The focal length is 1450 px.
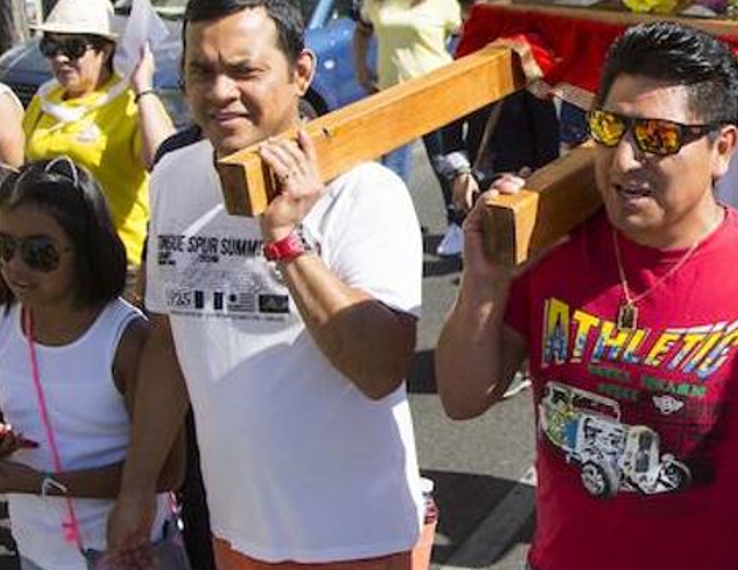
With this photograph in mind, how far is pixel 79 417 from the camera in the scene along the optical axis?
10.9ft

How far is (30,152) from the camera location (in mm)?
5099

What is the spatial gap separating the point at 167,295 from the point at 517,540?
7.65 ft

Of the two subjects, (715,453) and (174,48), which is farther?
(174,48)

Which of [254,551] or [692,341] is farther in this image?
[254,551]

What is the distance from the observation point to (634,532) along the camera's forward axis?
2.43 metres

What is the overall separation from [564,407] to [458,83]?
820 mm

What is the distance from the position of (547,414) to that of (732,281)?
40 centimetres

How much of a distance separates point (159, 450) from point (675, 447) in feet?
4.01

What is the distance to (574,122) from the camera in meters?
5.00

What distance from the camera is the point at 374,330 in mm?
2651

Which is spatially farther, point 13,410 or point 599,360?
point 13,410

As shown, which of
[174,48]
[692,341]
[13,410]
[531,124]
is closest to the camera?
[692,341]

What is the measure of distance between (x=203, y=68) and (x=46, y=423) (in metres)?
0.99

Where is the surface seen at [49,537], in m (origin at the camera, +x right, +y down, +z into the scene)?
(-0.67, 0.54, 3.31)

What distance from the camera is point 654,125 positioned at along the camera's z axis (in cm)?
229

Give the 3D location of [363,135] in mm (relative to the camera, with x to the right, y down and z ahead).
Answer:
(-8, -264, 2573)

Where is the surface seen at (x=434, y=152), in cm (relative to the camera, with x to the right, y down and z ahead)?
(36, -72, 794)

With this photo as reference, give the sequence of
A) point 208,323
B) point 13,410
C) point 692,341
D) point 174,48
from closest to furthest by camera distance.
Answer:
point 692,341 → point 208,323 → point 13,410 → point 174,48

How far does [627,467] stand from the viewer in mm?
2411

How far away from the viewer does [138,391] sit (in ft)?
10.5

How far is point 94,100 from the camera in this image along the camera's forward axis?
5102 millimetres

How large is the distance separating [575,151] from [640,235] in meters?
0.29
